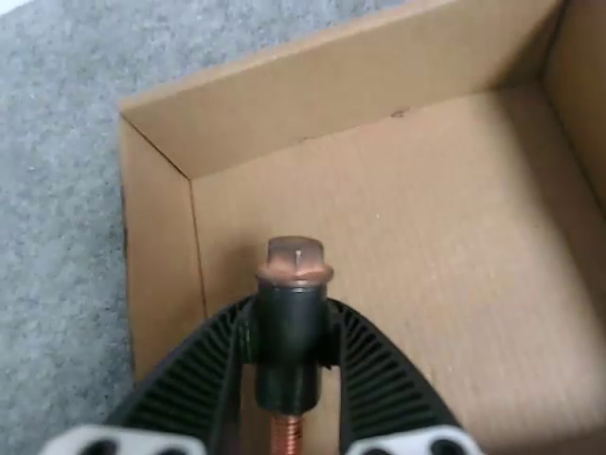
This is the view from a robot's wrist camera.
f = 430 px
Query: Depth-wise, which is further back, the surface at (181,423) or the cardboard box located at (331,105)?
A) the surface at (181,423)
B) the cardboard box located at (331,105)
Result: B
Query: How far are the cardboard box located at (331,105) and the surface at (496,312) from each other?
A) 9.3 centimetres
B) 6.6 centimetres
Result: A
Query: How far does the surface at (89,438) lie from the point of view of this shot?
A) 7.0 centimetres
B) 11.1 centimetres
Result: A
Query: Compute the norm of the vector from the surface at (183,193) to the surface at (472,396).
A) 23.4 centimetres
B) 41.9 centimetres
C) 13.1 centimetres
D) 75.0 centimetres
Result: C
